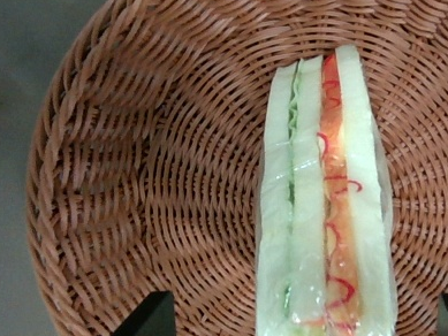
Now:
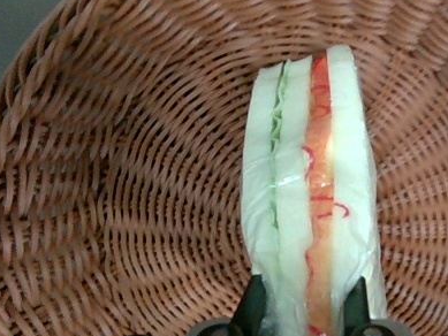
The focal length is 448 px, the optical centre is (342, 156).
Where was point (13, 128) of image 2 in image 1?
[70, 109]
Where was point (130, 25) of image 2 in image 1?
[173, 16]
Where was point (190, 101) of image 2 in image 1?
[225, 86]
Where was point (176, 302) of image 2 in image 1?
[211, 271]
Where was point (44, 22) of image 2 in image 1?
[98, 13]
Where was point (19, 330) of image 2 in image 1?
[75, 293]
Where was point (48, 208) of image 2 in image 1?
[98, 184]
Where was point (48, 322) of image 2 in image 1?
[99, 287]
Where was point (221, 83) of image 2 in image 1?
[253, 69]
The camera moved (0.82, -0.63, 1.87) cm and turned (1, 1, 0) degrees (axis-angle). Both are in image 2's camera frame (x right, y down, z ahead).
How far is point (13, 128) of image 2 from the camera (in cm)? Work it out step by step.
In image 1: (70, 109)
Lens distortion: small
Corrected for the turn = (70, 109) rotated by (-1, -1, 0) degrees = (60, 116)
Disparity in x = 60 - 13 = 47 px
Pixels from centre = 60 - 342 = -282 px
Depth = (focal length · move right - pixels from centre · move ahead) / disparity = (448 · 0.82 - (-282) · 1.87) / 47 = (367.36 - (-527.34)) / 47 = 894.7 / 47 = 19.0 cm
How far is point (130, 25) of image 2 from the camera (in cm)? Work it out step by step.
In image 1: (173, 16)
Lens distortion: small
Corrected for the turn = (173, 16) rotated by (-1, -1, 0) degrees = (165, 24)
Disparity in x = 165 - 130 = 35 px
Pixels from centre = 165 - 342 = -177 px
Depth = (focal length · move right - pixels from centre · move ahead) / disparity = (448 · 0.82 - (-177) · 1.87) / 35 = (367.36 - (-330.99)) / 35 = 698.35 / 35 = 20.0 cm
